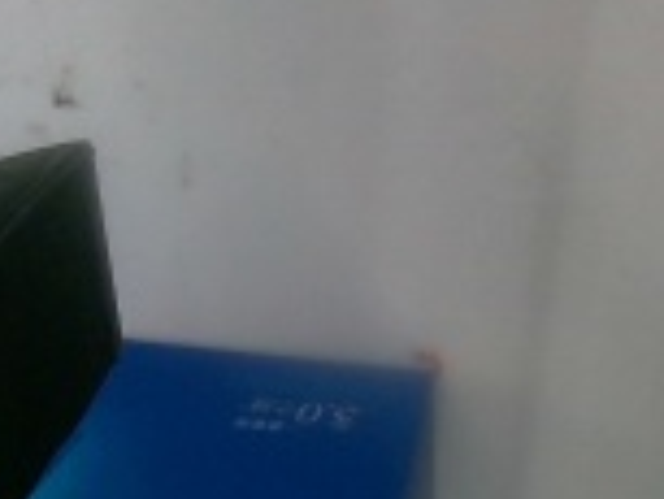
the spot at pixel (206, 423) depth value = 281 mm
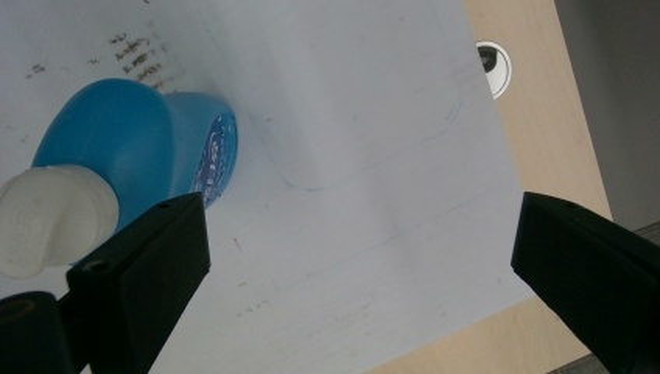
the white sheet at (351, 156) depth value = 301 mm
